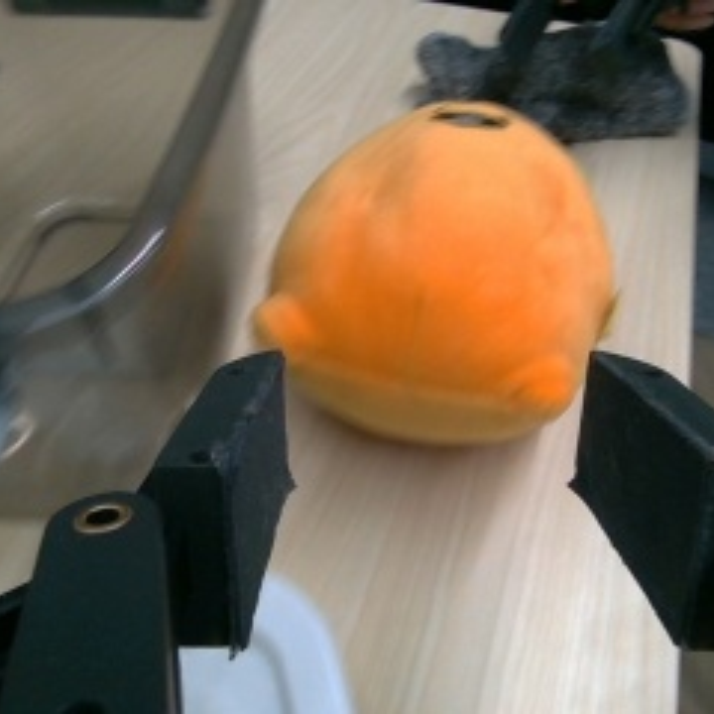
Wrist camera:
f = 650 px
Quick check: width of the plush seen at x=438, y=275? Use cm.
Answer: About 11.3 centimetres.
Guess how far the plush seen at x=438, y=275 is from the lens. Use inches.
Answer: About 7.8 inches.
